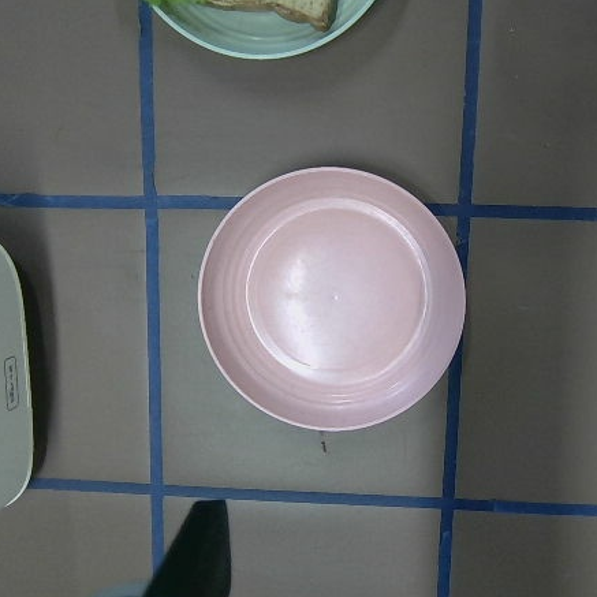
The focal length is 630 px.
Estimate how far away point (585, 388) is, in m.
0.503
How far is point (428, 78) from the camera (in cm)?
47.0
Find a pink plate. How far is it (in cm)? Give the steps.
Location: (329, 297)
Edges: (198, 299), (465, 299)
Span in the image = 465 - 198 = 267 px
Real span ≈ 20.3 cm
Distance = focal length × real span / span in the image = 630 × 20.3 / 267 = 47.9 cm
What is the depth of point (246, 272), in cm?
49.2
